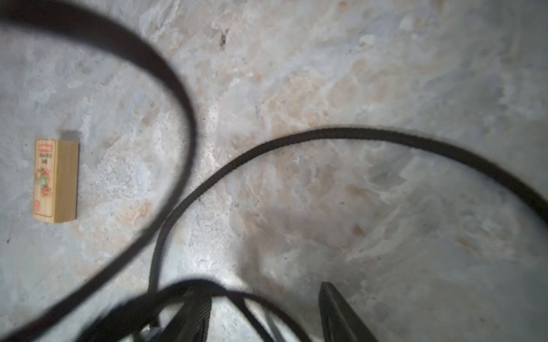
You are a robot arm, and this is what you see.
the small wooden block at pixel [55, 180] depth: 137 millimeters.
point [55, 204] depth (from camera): 136 millimeters.
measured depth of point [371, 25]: 98 millimeters.
